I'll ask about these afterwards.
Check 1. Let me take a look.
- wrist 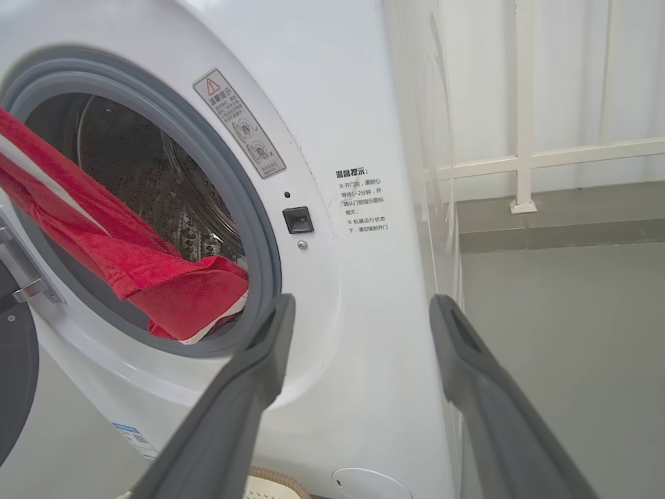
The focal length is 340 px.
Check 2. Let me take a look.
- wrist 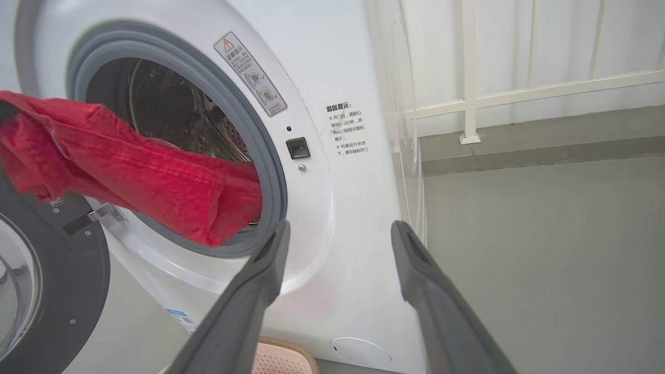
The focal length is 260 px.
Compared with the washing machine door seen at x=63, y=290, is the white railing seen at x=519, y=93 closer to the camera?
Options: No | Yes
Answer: No
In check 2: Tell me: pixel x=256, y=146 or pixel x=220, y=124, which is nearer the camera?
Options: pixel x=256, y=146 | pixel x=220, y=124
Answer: pixel x=256, y=146
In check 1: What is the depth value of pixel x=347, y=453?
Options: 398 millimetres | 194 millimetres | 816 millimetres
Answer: 398 millimetres
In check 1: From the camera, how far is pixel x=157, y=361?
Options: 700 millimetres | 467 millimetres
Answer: 467 millimetres
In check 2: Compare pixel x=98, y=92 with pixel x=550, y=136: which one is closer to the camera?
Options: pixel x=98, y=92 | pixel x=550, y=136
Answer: pixel x=98, y=92
